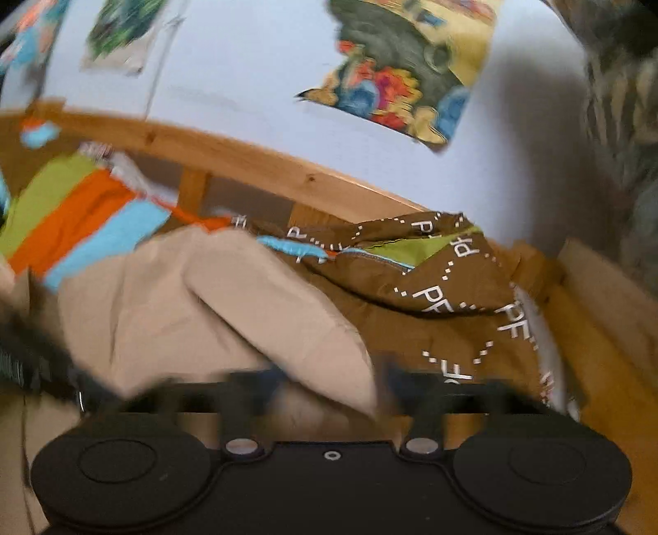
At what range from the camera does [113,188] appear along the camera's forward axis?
0.353 m

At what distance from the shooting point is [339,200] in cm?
37.7

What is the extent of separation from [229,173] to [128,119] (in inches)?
8.96

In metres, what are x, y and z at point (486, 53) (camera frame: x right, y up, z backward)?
(0.226, 0.339, -0.315)

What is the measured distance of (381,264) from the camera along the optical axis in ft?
0.985

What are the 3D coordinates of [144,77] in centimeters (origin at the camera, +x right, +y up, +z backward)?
(-35.0, 38.4, -39.6)

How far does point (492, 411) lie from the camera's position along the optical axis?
6.8 cm

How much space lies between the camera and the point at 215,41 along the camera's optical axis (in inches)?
14.40

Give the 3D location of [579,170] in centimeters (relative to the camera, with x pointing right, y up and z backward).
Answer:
(39.1, 17.9, -34.8)

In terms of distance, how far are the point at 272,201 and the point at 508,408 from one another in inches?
14.95

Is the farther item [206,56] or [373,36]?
[206,56]

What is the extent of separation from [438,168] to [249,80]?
0.318 m

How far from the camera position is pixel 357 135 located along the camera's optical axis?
40.4 cm

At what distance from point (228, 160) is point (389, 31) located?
0.996ft

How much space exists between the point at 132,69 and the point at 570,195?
2.663ft

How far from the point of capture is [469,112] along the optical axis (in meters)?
0.361

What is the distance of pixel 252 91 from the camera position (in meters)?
0.396

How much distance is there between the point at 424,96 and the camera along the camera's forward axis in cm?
36.6

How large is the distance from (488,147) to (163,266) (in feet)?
1.416
